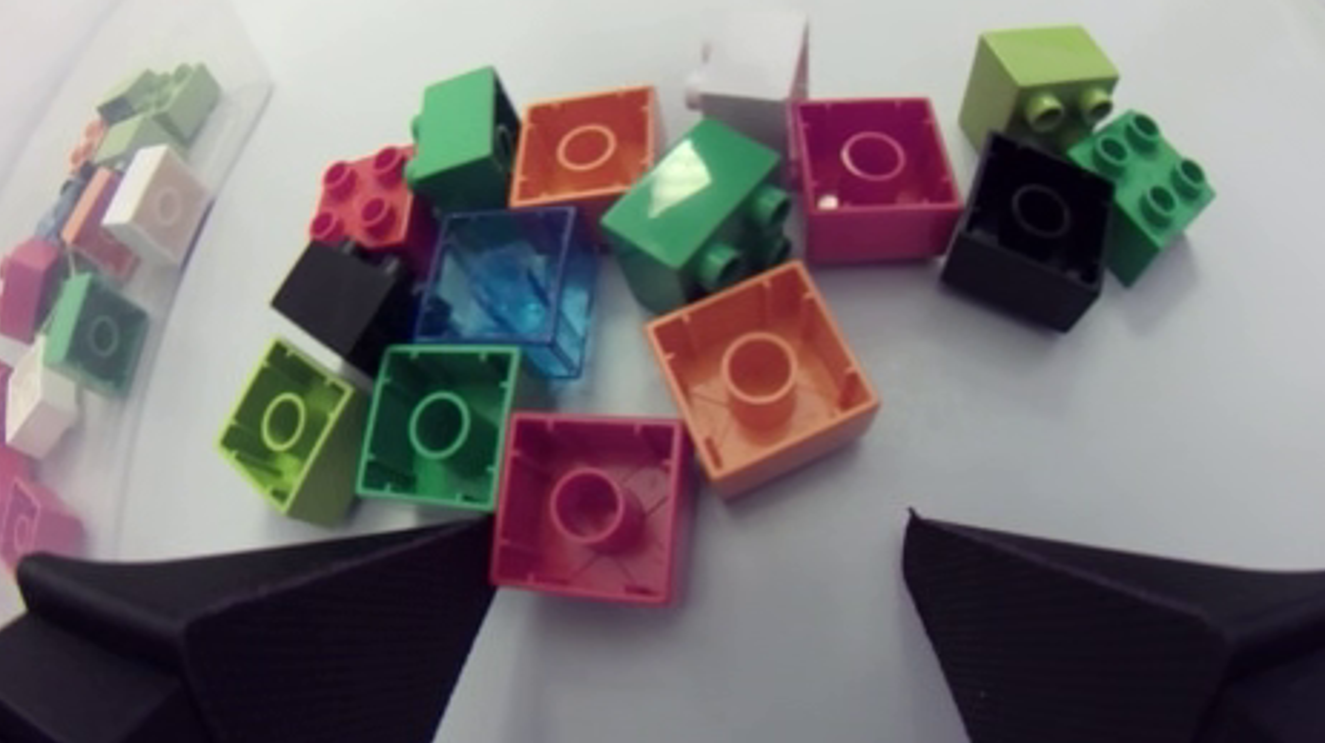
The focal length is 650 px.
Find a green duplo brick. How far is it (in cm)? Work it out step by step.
Location: (692, 228)
Edges: (615, 247), (770, 179)
Apparent span = sqrt((770 - 615)**2 + (247 - 179)**2) = 169 px
Real span ~ 3.1 cm
Depth = focal length * real span / apparent span = 650 * 3.1 / 169 = 11.9 cm
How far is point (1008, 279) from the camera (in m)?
0.121
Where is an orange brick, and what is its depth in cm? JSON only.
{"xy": [795, 380], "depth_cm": 11.3}
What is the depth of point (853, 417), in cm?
10.8
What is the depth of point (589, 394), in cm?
13.8
